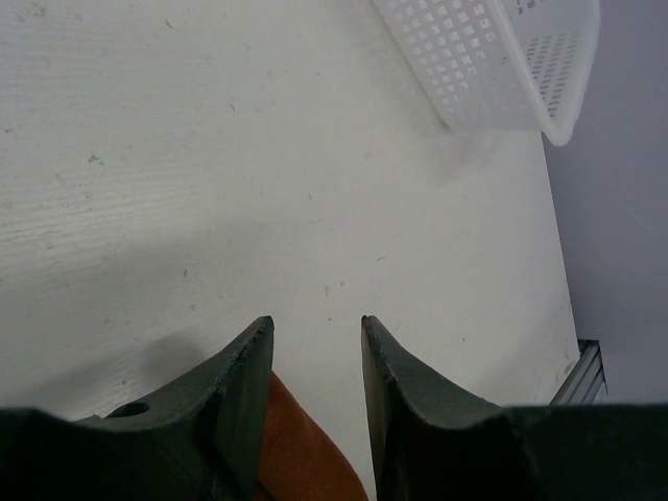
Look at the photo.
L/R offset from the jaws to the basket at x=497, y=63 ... 12.9 cm to the right
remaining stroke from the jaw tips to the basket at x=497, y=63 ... 23.1 cm
